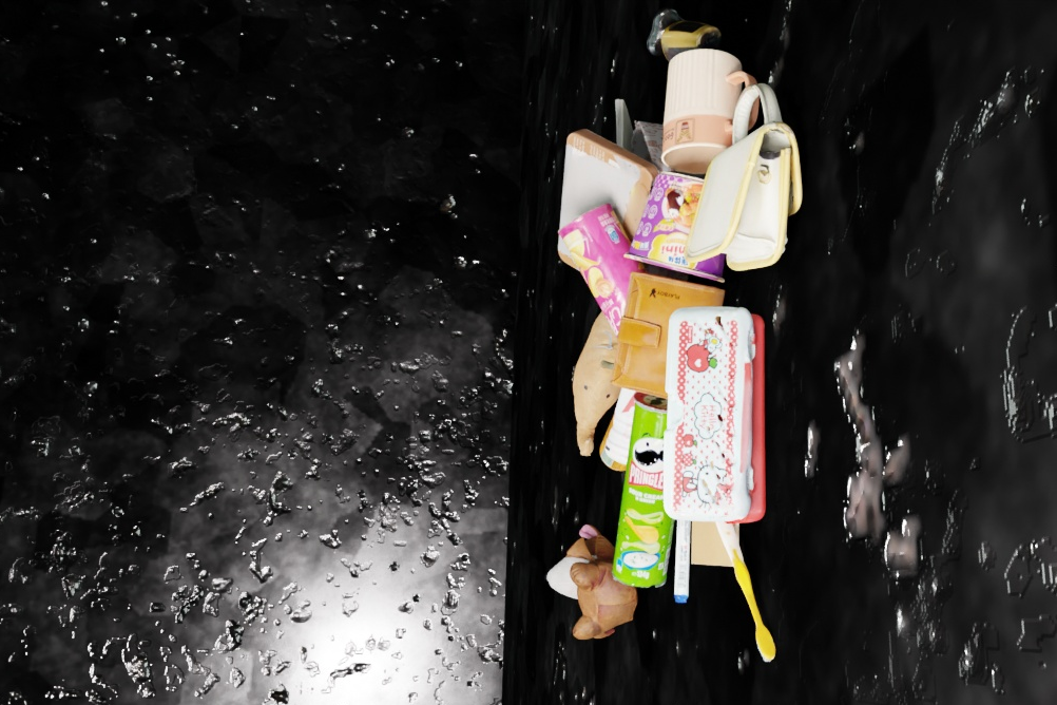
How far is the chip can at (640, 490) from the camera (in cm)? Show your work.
Opposite edges: (662, 398), (637, 587)
Physical size across the line of sight ≈ 22.9 cm
Size in pixels = √((662 - 637)² + (587 - 398)²) = 191 px
Focal length ≈ 970 px
Depth = focal length · physical size / size in pixels = 970 · 22.9 / 191 = 116.3 cm
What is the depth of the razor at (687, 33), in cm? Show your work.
Opposite edges: (647, 37), (721, 37)
Physical size across the line of sight ≈ 8.9 cm
Size in pixels = 721 - 647 = 74 px
Depth = focal length · physical size / size in pixels = 970 · 8.9 / 74 = 116.7 cm
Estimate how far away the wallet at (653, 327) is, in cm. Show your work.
Opposite edges: (677, 279), (650, 394)
Physical size across the line of sight ≈ 13.0 cm
Size in pixels = √((677 - 650)² + (394 - 279)²) = 118 px
Depth = focal length · physical size / size in pixels = 970 · 13.0 / 118 = 106.9 cm
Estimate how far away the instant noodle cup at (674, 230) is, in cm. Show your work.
Opposite edges: (626, 255), (724, 280)
Physical size across the line of sight ≈ 10.8 cm
Size in pixels = √((724 - 626)² + (280 - 255)²) = 101 px
Depth = focal length · physical size / size in pixels = 970 · 10.8 / 101 = 103.7 cm
